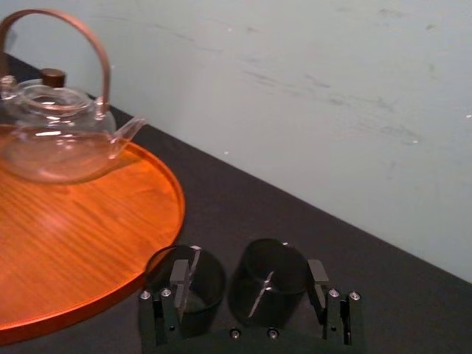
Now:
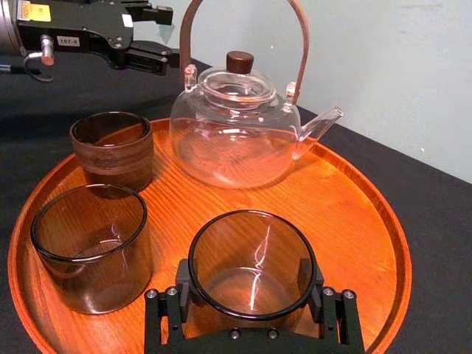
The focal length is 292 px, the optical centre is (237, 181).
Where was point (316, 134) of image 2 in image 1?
[128, 136]
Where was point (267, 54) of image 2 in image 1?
hidden
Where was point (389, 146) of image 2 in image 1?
[204, 151]
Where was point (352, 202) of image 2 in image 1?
[157, 189]
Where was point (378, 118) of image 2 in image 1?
[195, 129]
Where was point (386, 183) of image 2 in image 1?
[191, 176]
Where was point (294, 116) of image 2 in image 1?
[108, 123]
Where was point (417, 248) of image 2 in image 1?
[197, 217]
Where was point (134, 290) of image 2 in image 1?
out of view
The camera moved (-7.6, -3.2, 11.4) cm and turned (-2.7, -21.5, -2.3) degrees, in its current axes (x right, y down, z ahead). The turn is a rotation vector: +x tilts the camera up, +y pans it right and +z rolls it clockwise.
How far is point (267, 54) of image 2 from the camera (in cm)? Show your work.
Same point in image 1: hidden, so can't triangulate
Estimated depth ~ 53.2 cm
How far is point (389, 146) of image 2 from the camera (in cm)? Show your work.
Same point in image 1: (204, 151)
Lens distortion: small
With the camera's turn undone = (204, 151) rotated by (2.7, 21.5, 2.3) degrees = (317, 137)
Parallax in x = 317 - 389 = -72 px
Pixels from centre = 317 - 237 = 80 px
Depth = (focal length * move right - pixels from centre * move ahead) / parallax = (292 * (-7.6) - 80 * 11.4) / (-72) = (-2219.2 - 912) / (-72) = -3131.2 / (-72) = 43.5 cm
